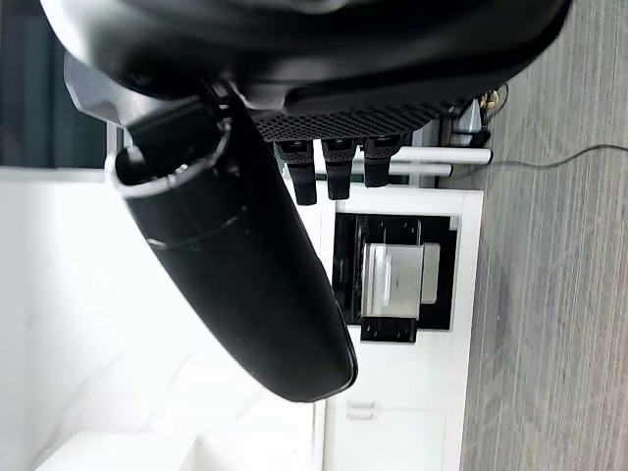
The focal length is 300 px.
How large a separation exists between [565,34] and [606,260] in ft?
2.717

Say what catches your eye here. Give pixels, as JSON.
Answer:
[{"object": "dishwasher", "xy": [397, 280]}]

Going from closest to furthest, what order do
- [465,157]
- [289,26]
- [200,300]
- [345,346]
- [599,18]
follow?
1. [289,26]
2. [200,300]
3. [345,346]
4. [599,18]
5. [465,157]

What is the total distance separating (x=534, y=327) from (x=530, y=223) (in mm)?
424

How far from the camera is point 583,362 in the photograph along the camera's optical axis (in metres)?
0.950

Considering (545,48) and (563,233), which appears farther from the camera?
(563,233)

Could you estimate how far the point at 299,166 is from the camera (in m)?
0.148

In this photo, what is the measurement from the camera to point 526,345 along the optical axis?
1.226 m

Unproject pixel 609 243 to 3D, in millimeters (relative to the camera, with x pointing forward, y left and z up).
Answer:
(877, -886, 2)

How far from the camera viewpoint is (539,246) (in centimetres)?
117.4

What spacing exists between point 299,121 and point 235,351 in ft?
0.200

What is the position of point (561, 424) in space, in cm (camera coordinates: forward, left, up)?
(101.8, -86.5, -62.8)

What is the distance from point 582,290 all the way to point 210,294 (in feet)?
4.222

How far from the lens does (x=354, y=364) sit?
9.4cm

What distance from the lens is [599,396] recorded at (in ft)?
2.897

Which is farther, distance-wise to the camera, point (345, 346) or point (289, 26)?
point (345, 346)

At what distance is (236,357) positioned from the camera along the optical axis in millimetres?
78

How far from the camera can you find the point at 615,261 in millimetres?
856
